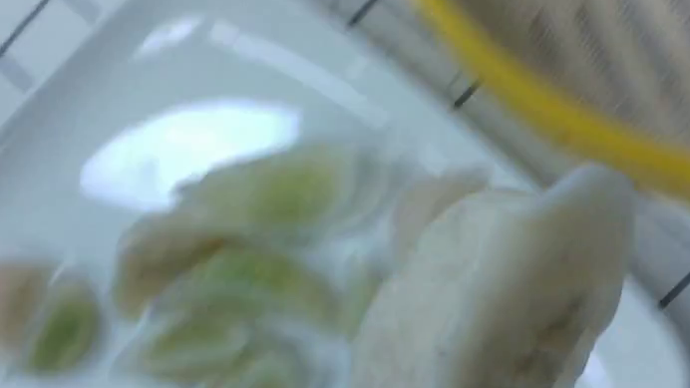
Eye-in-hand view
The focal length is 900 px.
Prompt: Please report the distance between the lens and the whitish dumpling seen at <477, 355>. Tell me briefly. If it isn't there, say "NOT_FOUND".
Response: Roughly 4.3 inches.

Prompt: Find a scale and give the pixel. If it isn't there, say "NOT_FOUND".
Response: NOT_FOUND

